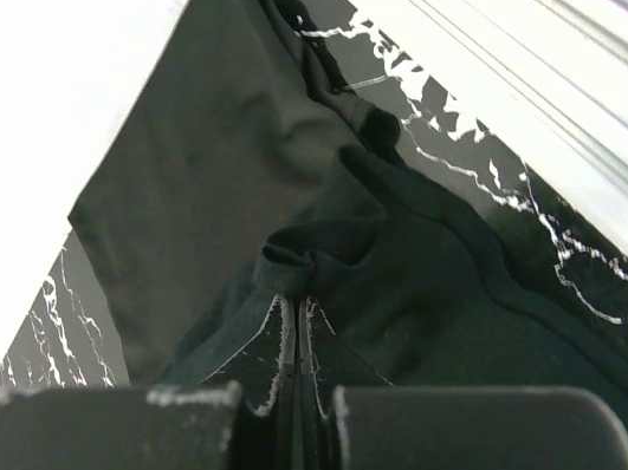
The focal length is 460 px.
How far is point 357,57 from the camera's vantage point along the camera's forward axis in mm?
242

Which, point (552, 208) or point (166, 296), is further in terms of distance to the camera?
point (166, 296)

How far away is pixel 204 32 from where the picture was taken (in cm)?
28.5

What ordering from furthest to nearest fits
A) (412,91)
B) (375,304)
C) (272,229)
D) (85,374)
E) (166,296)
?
(85,374), (166,296), (272,229), (412,91), (375,304)

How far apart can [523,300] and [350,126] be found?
4.28 inches

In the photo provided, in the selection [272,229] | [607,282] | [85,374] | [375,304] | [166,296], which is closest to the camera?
[607,282]

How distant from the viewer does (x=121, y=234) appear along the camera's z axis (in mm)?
335

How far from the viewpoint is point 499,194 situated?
19.4 centimetres

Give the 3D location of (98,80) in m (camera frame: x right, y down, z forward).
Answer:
(-0.158, -0.113, 0.337)

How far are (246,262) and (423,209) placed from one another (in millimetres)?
102

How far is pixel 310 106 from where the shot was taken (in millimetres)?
229

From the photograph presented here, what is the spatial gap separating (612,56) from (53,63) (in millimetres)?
321

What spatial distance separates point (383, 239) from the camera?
0.661ft

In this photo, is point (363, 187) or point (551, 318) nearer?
point (551, 318)

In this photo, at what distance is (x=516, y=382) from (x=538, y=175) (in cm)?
8.2

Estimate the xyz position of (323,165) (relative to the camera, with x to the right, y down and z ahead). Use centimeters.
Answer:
(0.5, -3.4, 23.0)

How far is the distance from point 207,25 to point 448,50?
0.494ft

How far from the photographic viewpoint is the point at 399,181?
0.208 metres

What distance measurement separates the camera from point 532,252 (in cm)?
18.4

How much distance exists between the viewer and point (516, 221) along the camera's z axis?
0.621 ft

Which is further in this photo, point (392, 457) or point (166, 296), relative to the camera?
point (166, 296)

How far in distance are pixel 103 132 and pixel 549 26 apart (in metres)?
0.322

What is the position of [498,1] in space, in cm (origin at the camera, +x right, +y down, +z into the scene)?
(8.0, -10.1, 20.3)
